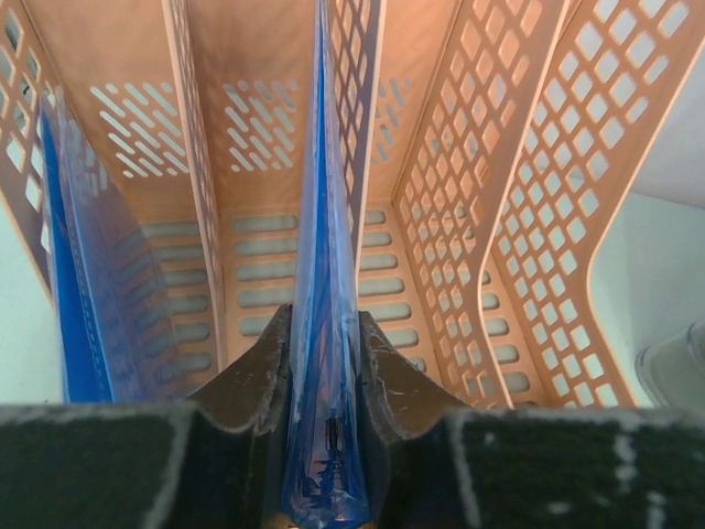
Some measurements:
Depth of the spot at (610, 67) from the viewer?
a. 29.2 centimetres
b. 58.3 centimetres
a

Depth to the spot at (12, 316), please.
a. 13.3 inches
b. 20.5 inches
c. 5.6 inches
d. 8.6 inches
a

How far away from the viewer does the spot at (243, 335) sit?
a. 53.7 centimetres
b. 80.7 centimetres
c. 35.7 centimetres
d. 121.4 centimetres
c

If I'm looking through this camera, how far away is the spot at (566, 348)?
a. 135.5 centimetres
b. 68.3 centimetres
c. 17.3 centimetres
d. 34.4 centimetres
d

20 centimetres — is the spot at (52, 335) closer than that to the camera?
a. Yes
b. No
b

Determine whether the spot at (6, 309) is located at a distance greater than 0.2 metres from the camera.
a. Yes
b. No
a

